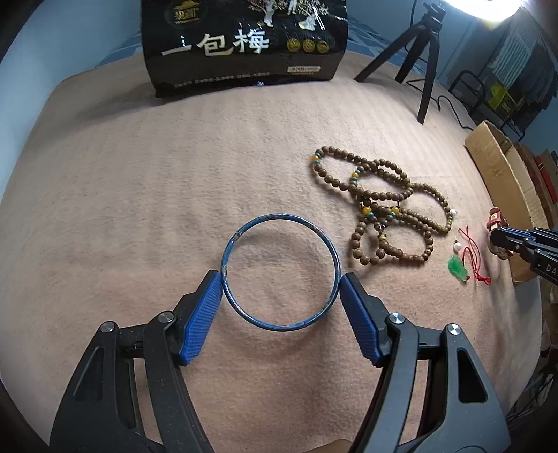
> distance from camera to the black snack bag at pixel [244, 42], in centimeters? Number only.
16.5
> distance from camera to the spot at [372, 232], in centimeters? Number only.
15.3
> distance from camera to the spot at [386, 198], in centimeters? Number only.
15.6
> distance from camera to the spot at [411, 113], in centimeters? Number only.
25.8
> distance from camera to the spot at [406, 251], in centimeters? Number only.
15.1
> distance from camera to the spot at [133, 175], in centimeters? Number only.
14.6
